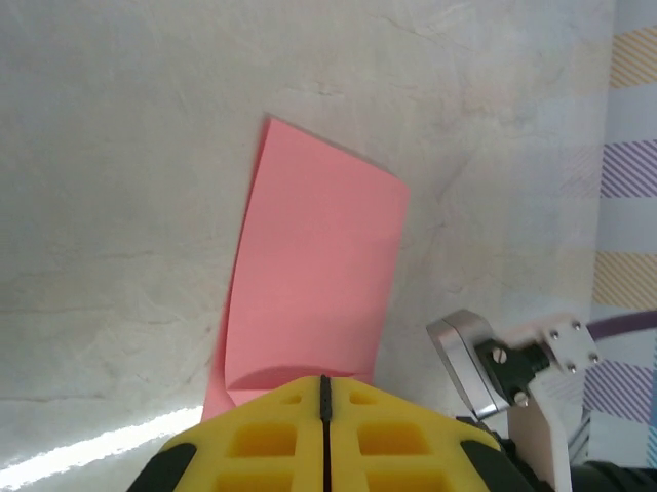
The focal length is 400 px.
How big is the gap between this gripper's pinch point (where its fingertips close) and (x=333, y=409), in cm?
2.1

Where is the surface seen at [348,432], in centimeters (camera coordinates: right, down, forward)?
(0.4, 3.0, 6.6)

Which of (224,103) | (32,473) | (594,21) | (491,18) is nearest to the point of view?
(32,473)

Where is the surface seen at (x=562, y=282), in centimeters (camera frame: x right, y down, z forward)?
(28.8, 4.2, 48.1)

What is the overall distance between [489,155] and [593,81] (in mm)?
362

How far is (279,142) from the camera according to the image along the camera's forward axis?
0.530 ft

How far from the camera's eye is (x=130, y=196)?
0.12 m

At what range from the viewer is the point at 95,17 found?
0.11 metres

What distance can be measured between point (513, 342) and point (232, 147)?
13.6 centimetres

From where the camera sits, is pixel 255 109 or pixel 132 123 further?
pixel 255 109

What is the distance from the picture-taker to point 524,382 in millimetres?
162

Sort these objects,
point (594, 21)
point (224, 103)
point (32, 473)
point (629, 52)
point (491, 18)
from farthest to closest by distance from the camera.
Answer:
point (629, 52)
point (594, 21)
point (491, 18)
point (224, 103)
point (32, 473)

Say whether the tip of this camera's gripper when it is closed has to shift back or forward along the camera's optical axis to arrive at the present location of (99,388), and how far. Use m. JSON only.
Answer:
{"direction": "forward", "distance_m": 0.026}

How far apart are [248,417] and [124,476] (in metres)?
0.09

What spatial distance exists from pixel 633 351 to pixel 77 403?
741 mm

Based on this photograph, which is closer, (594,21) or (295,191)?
(295,191)

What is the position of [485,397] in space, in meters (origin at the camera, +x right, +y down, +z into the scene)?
(0.067, 0.062, 0.166)

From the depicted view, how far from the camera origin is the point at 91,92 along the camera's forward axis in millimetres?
112

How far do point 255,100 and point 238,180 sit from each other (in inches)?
1.23

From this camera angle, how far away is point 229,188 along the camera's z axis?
5.76 inches

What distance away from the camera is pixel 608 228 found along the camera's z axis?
0.63 m

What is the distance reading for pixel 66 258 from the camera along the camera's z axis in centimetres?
11.1

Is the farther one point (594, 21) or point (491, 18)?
point (594, 21)

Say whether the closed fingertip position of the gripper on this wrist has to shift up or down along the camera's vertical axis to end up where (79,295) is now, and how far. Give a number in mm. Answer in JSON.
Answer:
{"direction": "up", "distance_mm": 21}

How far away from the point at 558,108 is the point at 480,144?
0.20 meters

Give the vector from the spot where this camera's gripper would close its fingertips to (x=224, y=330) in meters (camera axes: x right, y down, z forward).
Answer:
(-0.037, -0.004, 0.056)

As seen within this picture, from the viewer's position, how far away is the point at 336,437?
6.4cm
